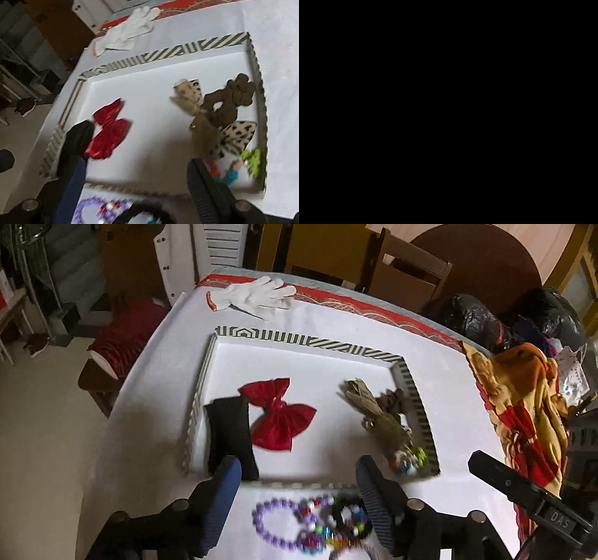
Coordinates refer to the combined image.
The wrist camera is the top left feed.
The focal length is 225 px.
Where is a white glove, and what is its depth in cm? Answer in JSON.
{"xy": [126, 30], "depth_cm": 52.7}
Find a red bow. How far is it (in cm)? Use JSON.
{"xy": [107, 134], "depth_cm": 33.0}
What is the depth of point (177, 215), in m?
0.23
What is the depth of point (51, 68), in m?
2.38
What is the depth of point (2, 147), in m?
2.23
